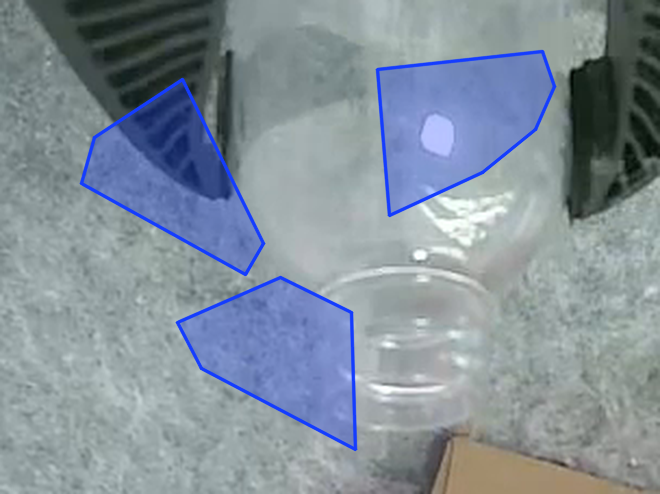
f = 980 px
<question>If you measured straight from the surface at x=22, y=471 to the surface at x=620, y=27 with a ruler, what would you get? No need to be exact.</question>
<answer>22 centimeters</answer>
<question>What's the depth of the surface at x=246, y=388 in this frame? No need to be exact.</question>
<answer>25 centimeters</answer>
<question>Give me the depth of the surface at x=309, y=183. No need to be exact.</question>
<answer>14 centimeters</answer>
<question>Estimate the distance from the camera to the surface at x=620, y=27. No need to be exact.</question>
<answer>10 centimeters</answer>
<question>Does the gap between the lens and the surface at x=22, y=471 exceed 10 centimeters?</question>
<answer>yep</answer>
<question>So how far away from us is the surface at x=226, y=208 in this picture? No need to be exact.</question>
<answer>24 centimeters</answer>
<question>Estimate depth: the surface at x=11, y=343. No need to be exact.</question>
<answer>26 centimeters</answer>
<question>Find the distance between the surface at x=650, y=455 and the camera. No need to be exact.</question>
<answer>24 centimeters</answer>
